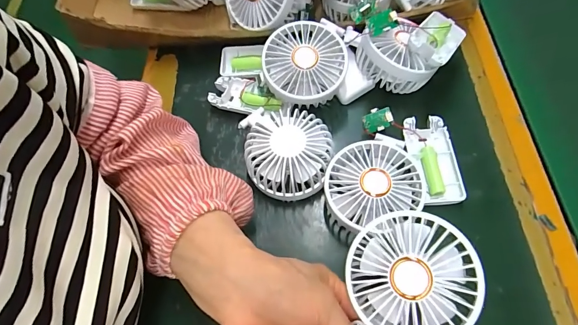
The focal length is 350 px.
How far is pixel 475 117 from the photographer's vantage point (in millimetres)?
367

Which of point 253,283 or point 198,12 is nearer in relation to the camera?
point 253,283

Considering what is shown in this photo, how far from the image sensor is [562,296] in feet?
0.937

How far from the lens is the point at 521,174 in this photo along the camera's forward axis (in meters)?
0.337

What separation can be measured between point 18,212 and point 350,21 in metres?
0.349

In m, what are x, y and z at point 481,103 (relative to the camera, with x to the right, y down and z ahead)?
(0.213, -0.066, 0.375)

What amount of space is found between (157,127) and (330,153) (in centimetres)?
15.6

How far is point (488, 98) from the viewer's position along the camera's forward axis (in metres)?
0.380

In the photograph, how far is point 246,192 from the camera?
301 millimetres

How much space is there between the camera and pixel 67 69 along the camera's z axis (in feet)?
0.810

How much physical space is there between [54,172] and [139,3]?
360mm

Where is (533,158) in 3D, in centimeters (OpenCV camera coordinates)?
(24.9, -0.4, 34.4)

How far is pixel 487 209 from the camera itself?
326 mm

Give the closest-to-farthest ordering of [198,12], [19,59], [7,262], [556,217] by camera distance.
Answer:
[7,262], [19,59], [556,217], [198,12]

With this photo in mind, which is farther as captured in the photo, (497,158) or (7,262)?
(497,158)

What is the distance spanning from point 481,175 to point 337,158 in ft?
0.498

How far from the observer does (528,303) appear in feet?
0.929

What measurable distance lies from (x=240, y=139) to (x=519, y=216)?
0.285 metres

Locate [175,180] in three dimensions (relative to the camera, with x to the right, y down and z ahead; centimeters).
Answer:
(-8.6, 1.3, 26.7)

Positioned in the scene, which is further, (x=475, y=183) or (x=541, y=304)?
(x=475, y=183)

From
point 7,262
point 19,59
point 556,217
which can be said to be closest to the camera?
point 7,262

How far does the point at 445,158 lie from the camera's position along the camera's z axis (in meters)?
0.341

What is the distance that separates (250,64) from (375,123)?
0.165m
